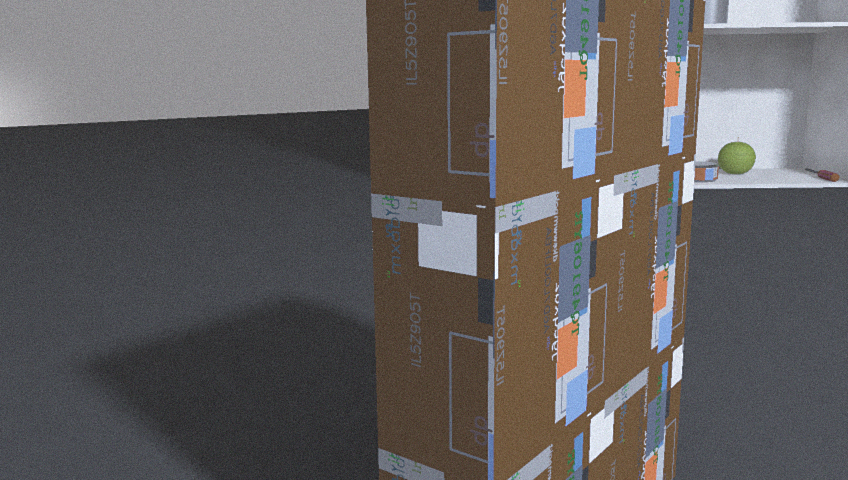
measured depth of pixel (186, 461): 46cm
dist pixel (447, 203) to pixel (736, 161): 153cm
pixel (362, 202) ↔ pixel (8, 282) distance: 65cm
